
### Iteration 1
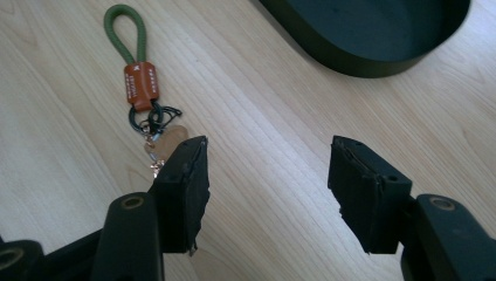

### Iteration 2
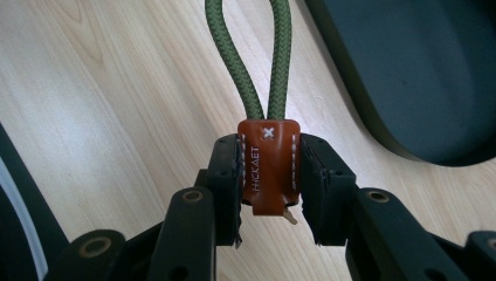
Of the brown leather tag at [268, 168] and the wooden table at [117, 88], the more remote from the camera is the wooden table.
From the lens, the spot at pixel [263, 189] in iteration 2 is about 9.3 cm away.
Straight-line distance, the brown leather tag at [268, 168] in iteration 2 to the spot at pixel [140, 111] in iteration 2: 16.8 cm.
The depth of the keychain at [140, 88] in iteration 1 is 20.2 cm.
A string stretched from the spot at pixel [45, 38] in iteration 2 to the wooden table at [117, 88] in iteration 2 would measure 7.5 cm.
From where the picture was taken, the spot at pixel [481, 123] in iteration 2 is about 23.3 cm away.
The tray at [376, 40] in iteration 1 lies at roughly 22.9 cm from the camera.
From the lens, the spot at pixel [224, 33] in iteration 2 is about 9.3 cm away.
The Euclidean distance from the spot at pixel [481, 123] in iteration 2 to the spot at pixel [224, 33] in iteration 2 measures 26.5 cm.
